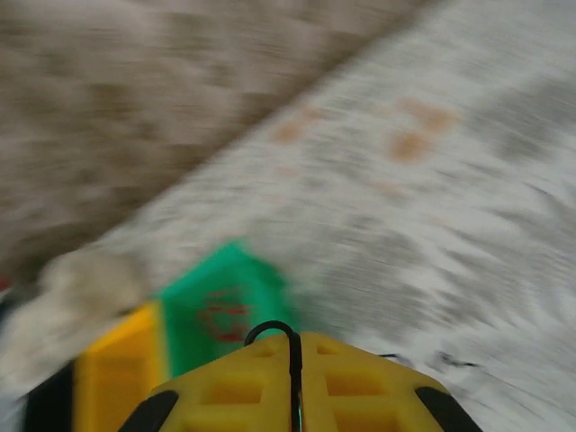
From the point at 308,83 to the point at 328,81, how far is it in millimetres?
30

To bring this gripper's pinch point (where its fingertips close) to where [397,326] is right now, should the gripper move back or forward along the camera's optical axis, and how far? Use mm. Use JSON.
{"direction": "forward", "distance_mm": 216}

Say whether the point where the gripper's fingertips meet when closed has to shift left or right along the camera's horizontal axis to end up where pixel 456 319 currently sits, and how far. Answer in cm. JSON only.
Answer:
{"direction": "right", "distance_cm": 13.5}

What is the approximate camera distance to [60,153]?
0.52m

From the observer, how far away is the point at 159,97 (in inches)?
18.71

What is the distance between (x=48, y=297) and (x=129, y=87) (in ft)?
0.92

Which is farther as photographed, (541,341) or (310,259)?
(310,259)

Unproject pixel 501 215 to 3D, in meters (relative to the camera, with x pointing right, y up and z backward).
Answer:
(0.182, 0.000, -0.301)

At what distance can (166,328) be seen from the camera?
1.169 ft

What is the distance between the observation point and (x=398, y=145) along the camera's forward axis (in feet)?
1.27

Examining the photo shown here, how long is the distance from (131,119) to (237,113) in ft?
0.49

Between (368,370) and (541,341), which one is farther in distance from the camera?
(541,341)

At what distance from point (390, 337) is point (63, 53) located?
47.2 centimetres

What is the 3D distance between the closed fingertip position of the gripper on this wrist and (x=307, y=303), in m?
0.28

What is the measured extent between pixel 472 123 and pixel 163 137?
1.364 ft

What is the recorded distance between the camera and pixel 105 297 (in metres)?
0.46

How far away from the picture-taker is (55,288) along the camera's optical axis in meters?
0.43

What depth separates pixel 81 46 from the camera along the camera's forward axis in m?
0.40

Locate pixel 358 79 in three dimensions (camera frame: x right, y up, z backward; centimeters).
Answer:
(8.9, 17.9, -46.0)

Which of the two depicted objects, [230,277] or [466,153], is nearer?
[466,153]

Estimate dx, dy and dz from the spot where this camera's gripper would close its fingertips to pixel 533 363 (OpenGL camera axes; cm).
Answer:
(17.3, -7.0, -15.6)

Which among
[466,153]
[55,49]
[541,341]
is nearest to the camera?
[541,341]

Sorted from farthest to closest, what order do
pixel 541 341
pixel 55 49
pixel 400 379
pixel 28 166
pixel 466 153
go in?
pixel 28 166
pixel 55 49
pixel 466 153
pixel 541 341
pixel 400 379

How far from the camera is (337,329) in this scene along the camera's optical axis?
1.106 feet

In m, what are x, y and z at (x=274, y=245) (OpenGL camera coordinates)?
(-0.019, -0.035, -0.420)

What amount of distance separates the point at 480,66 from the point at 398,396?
40.8 centimetres

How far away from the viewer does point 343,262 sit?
363mm
